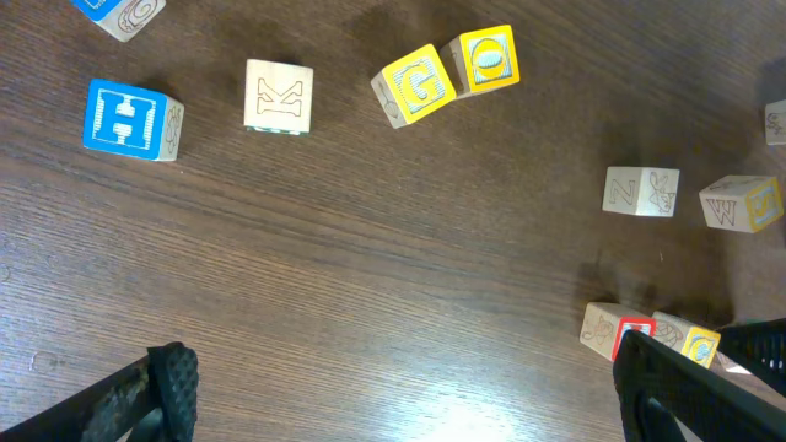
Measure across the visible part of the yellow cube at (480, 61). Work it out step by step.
Actual size ≈ 3.1 cm
Opposite edges: (473, 31), (488, 90)
Size in pixels = √((488 - 473)² + (90 - 31)²) = 61 px
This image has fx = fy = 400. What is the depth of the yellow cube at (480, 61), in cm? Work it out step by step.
Depth = focal length × actual size / size in pixels = 400 × 3.1 / 61 = 20.3 cm
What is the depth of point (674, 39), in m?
0.27
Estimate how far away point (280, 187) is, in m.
0.22
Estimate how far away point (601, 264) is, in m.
0.28
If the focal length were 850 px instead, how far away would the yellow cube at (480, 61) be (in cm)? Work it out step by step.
Depth = focal length × actual size / size in pixels = 850 × 3.1 / 61 = 43.2 cm
